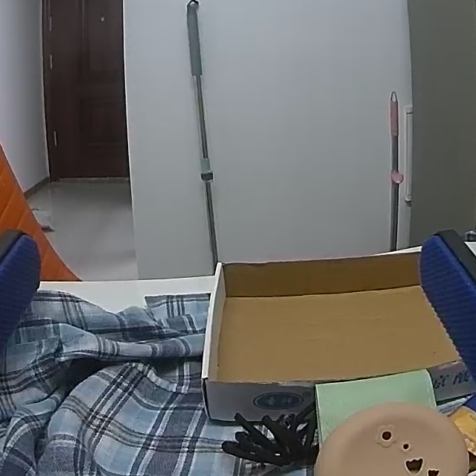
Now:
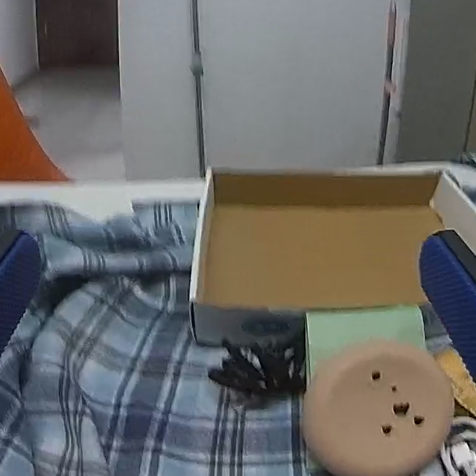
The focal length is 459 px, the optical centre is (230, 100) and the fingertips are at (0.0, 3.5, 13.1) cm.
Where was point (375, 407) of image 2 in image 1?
[387, 464]
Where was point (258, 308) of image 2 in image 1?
[269, 383]
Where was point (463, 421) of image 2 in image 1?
out of view
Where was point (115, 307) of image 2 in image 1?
[129, 390]
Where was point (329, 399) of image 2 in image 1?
[341, 460]
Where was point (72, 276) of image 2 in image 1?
[87, 359]
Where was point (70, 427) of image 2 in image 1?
out of view
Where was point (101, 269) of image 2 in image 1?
[115, 354]
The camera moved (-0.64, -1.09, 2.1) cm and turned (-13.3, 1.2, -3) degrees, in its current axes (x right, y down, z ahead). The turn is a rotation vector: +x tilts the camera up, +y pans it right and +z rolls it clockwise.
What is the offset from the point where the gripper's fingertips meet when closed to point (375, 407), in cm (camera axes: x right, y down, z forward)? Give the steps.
Match in image 1: (387, 464)
Lens distortion: too large to triangulate
Depth by eye ≈ 18.7 cm
Right of the camera ≈ 7.4 cm
Down from the camera ≈ 15.7 cm
From the fingertips = (right, down, depth) − fingertips = (7.4, 15.7, 18.7) − (0.0, 3.5, 13.1) = (7.4, 12.2, 5.6) cm
Would the fingertips close on that exact spot? no
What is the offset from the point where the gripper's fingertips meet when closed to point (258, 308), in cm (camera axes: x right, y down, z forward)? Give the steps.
Match in image 1: (269, 383)
Lens distortion: too large to triangulate
Depth by eye ≈ 25.9 cm
Right of the camera ≈ 1.7 cm
Down from the camera ≈ 12.7 cm
From the fingertips = (right, down, depth) − fingertips = (1.7, 12.7, 25.9) − (0.0, 3.5, 13.1) = (1.7, 9.2, 12.8) cm
Would the fingertips close on that exact spot? no
